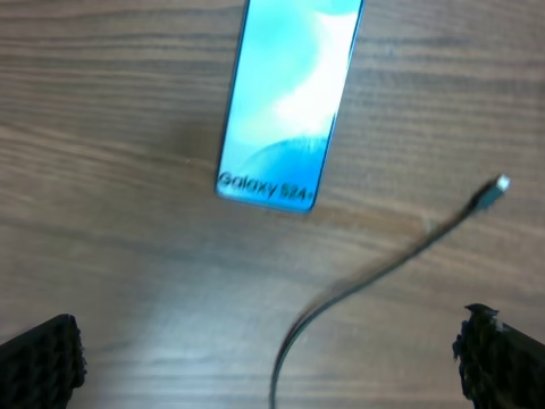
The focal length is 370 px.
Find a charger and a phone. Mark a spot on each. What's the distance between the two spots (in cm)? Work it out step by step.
Charger: pixel (494, 191), depth ~ 27.6 cm
Phone: pixel (287, 102), depth ~ 25.4 cm
Offset across the image ~ 16.8 cm
Depth offset = 27.6 - 25.4 = 2.2 cm
Total distance = sqrt(offset across the image**2 + depth offset**2) = sqrt(16.8**2 + 2.2**2) = 16.9 cm
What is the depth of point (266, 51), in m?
0.244
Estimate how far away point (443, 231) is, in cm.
29.0
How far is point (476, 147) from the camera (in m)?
0.272
